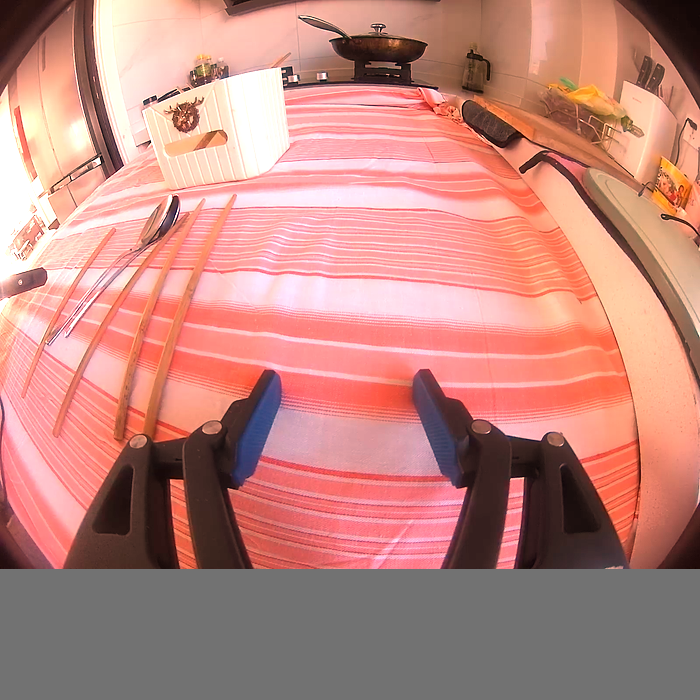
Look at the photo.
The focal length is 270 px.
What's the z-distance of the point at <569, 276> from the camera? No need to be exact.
About 0.15 m
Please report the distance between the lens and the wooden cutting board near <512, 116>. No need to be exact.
About 0.24 m
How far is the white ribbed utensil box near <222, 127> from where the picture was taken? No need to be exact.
About 0.22 m
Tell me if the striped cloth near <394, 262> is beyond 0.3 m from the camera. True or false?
False
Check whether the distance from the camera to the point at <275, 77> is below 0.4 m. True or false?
True
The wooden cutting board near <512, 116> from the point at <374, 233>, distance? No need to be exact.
About 0.29 m
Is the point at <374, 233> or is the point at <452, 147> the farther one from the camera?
The point at <452, 147>
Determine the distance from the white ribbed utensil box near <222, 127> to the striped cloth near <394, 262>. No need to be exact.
About 0.23 m
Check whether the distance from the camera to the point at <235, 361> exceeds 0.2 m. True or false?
False
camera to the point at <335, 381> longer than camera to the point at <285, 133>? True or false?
False
